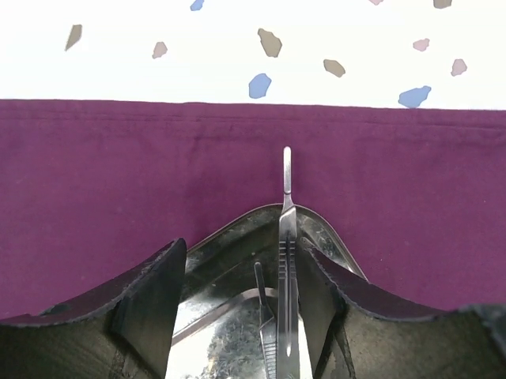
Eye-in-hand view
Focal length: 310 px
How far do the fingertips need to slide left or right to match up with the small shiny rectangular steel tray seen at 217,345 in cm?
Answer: Left by 1.4 cm.
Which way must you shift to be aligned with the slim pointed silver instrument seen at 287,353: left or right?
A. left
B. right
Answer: B.
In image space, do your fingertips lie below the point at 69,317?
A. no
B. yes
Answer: A.
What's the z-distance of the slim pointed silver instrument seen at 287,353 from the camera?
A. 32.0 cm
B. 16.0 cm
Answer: B.
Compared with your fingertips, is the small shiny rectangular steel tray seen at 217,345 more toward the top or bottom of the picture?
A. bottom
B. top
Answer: A.
